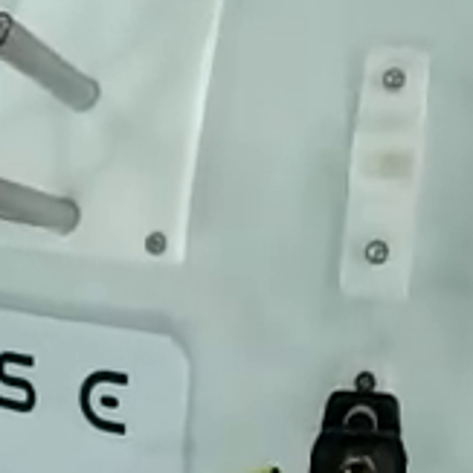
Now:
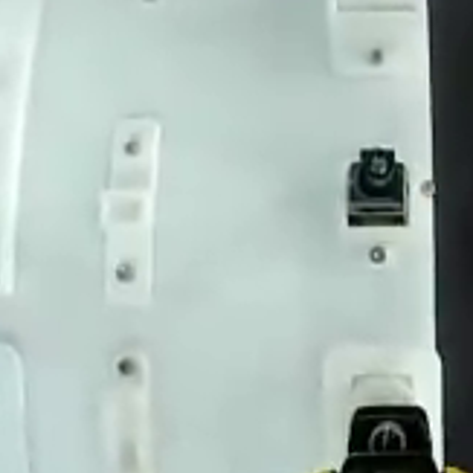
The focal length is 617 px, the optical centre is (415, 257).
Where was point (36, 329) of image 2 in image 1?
[216, 318]
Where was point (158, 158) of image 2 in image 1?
[427, 101]
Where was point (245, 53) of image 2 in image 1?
out of view
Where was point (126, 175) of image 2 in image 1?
[382, 117]
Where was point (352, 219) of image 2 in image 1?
out of view
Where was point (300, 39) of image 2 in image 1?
out of view
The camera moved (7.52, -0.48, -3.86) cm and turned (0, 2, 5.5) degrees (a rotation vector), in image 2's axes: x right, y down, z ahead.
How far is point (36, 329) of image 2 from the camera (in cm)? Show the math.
In image 1: (216, 318)
Lens distortion: too large to triangulate
Depth by eye ≈ 17.3 cm
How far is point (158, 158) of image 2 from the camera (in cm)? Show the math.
In image 1: (427, 101)
Lens distortion: too large to triangulate
Depth by eye ≈ 18.1 cm
